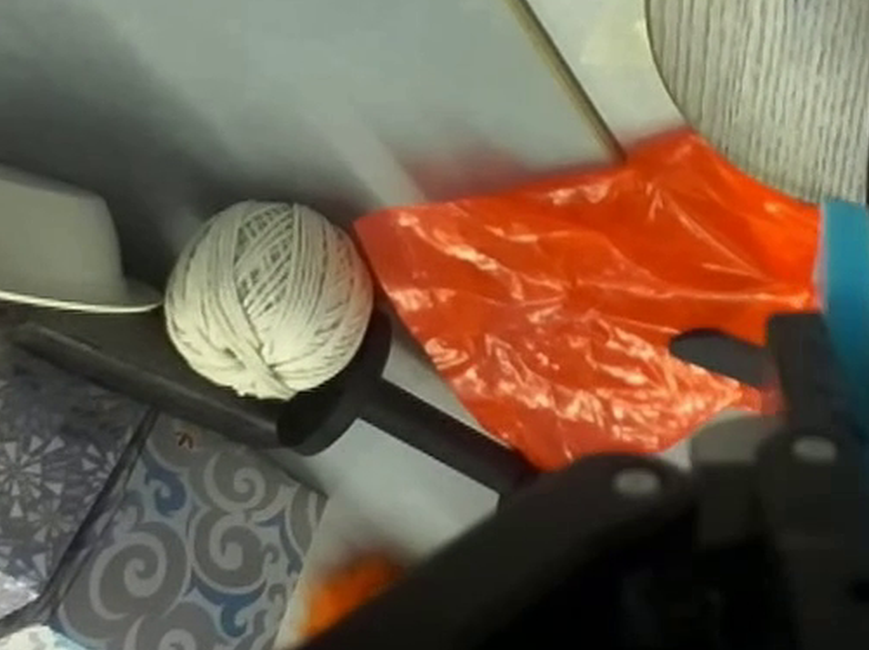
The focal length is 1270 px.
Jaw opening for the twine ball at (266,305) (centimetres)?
7.7
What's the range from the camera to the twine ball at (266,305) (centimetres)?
48.6
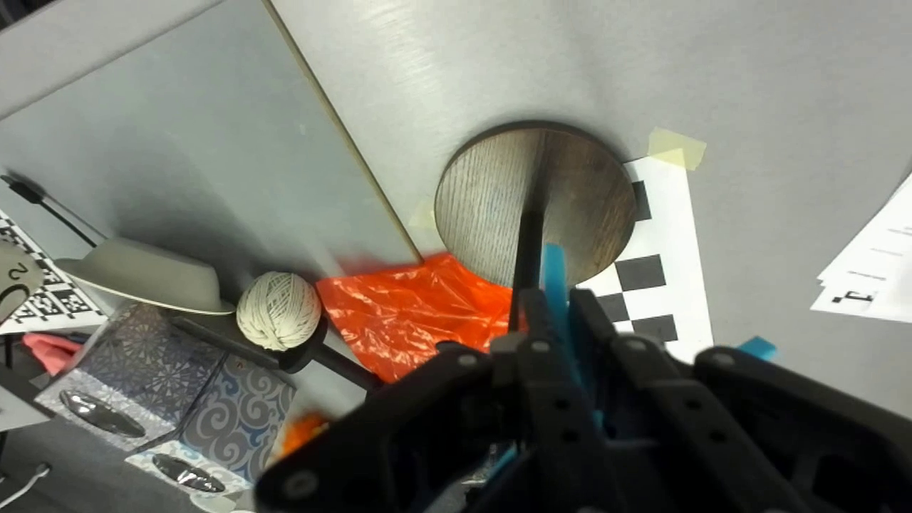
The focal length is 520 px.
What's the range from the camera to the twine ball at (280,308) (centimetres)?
50.3
